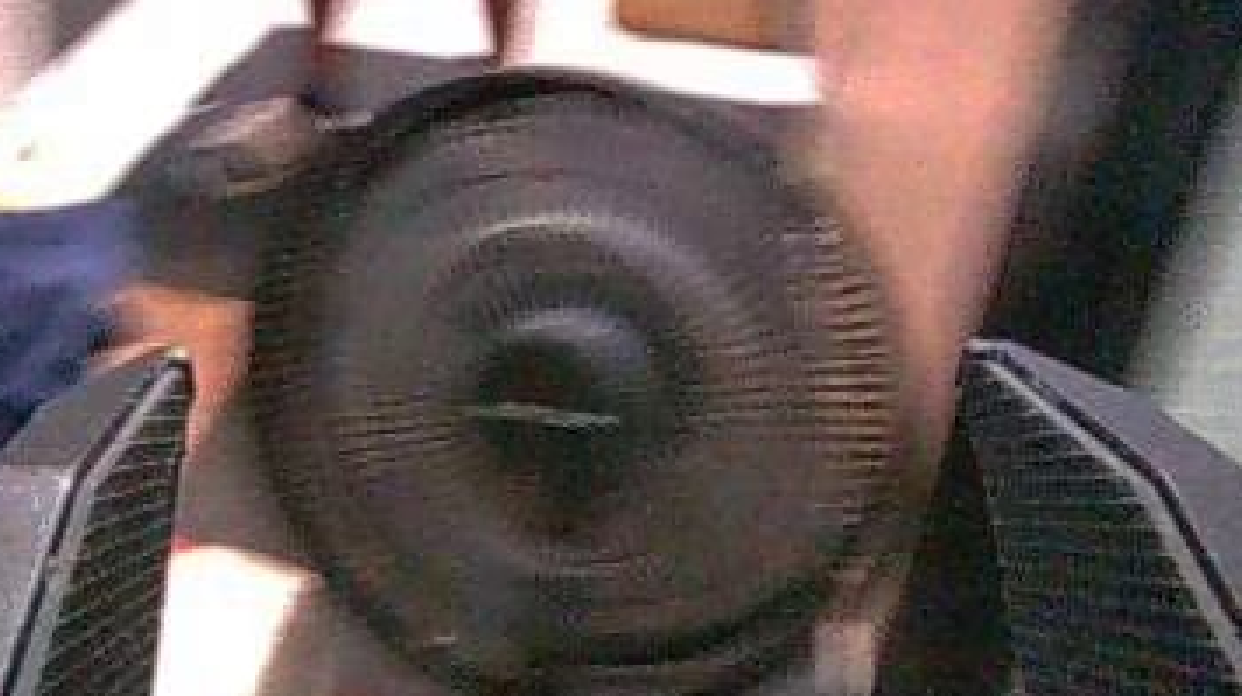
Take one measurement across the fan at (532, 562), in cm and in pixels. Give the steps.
Actual span: about 28.7 cm
Endpoints: (323, 566), (872, 556)
Apparent span = sqrt((872 - 323)^2 + (566 - 556)^2) = 549 px
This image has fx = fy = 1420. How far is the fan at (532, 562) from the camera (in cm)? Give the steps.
Distance = focal length * actual span / apparent span = 1420 * 28.7 / 549 = 74.2 cm
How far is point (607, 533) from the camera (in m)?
0.723
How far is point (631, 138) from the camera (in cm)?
67.4
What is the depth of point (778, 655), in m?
0.717
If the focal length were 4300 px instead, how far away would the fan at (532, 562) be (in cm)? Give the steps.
Distance = focal length * actual span / apparent span = 4300 * 28.7 / 549 = 224.8 cm
